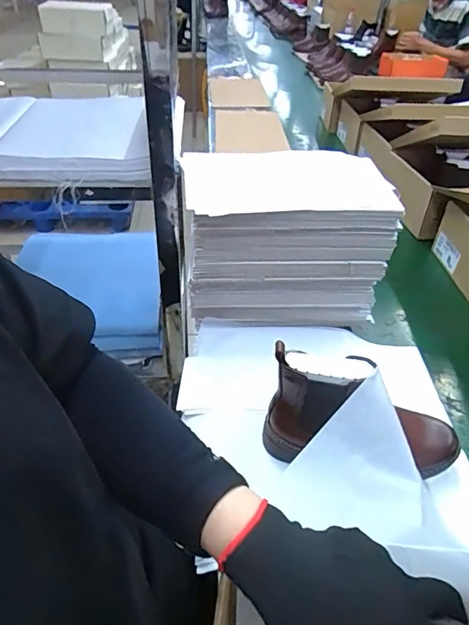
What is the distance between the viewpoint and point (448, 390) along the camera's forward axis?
707mm

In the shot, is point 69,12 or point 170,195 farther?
point 69,12

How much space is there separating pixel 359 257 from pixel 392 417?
282mm

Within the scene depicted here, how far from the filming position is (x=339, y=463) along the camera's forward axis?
420 mm

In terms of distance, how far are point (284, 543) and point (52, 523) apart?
0.141m

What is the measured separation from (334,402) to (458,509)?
0.212m

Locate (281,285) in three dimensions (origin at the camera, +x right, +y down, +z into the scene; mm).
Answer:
(74, -43, 694)

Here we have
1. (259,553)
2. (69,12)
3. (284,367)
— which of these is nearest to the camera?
(259,553)

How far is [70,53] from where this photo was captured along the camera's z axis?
7.145ft

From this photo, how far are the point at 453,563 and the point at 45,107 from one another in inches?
41.87

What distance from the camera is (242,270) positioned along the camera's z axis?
670mm

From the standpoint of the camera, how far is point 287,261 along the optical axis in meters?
0.666

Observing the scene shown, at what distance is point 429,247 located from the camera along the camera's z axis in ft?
3.475

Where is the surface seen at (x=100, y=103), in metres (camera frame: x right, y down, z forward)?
(-0.286, -0.446, 0.933)

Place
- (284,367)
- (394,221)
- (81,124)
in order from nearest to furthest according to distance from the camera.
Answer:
(284,367), (394,221), (81,124)

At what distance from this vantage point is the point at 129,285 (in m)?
0.908

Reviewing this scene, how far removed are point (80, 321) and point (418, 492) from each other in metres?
0.340

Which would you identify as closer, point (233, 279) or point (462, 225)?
point (233, 279)

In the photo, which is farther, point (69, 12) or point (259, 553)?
point (69, 12)

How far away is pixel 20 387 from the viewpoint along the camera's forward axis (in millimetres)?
249

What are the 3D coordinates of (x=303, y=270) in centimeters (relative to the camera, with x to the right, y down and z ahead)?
(10.6, -6.5, 67.6)

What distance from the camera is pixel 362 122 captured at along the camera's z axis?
1442mm

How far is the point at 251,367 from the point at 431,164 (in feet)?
2.636
